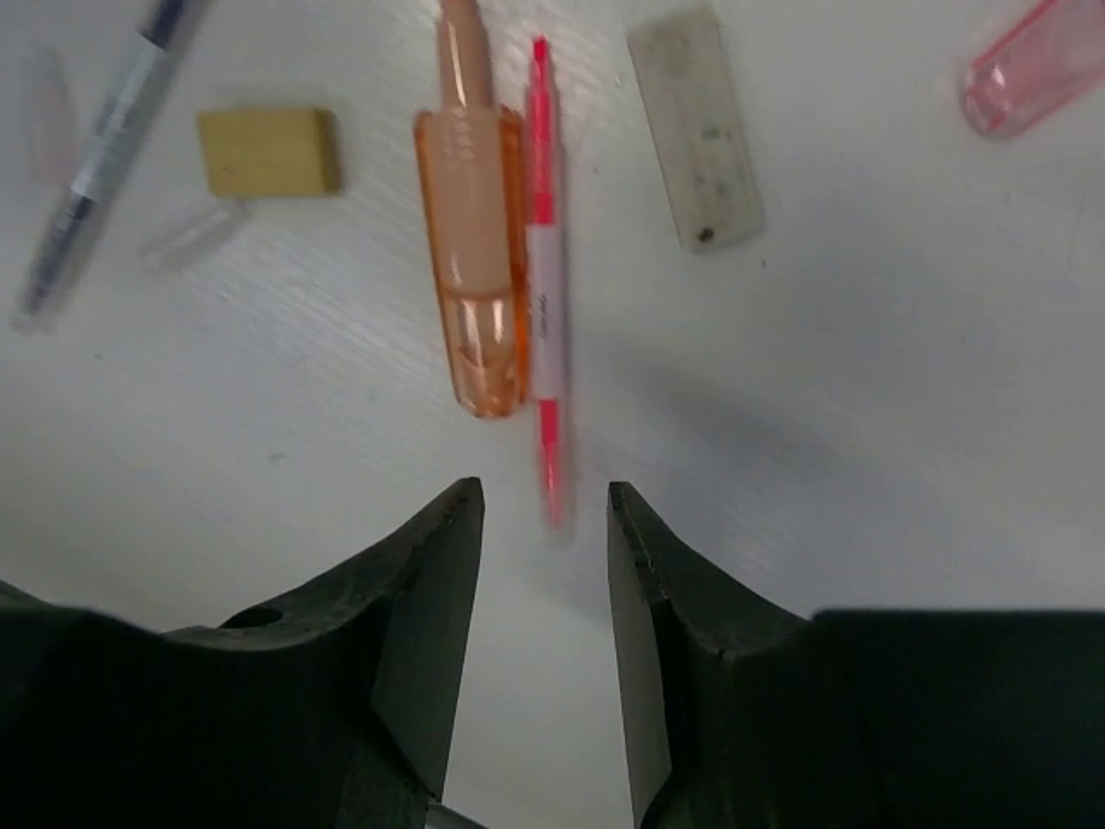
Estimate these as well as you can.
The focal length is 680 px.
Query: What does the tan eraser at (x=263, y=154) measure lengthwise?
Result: Roughly 34 mm
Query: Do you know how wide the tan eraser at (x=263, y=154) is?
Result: Roughly 21 mm
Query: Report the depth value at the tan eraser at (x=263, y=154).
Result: Roughly 175 mm
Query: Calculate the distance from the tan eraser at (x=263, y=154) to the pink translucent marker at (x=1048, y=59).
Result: Roughly 191 mm
